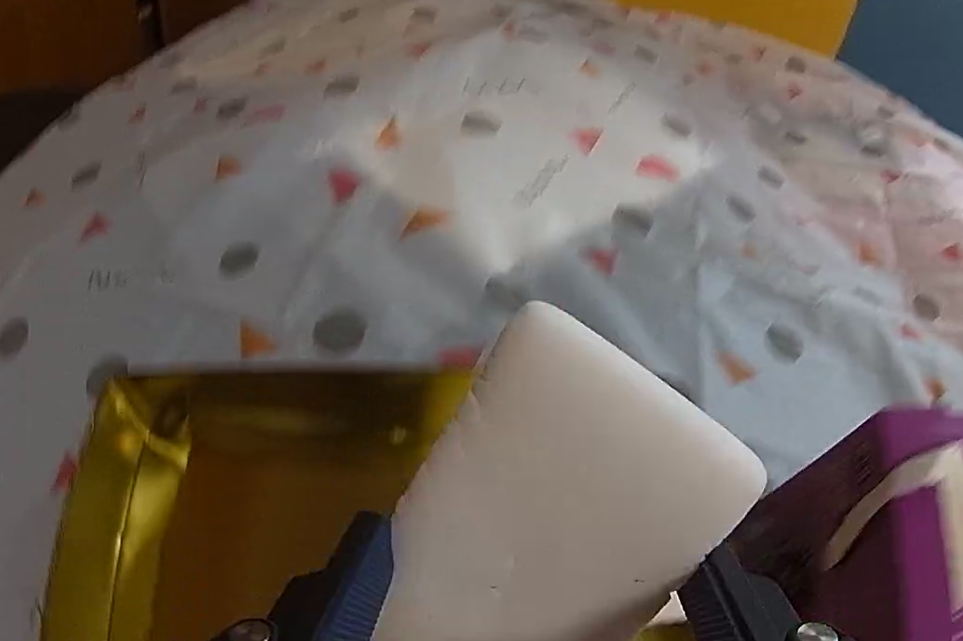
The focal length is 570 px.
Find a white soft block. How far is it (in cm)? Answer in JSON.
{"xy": [563, 492], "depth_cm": 11.2}
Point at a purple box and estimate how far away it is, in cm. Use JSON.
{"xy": [926, 530], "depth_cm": 15.8}
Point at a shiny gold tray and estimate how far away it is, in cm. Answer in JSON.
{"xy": [237, 464], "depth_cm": 25.4}
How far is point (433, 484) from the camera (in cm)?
11.7
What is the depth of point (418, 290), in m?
0.329
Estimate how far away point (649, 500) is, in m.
0.108
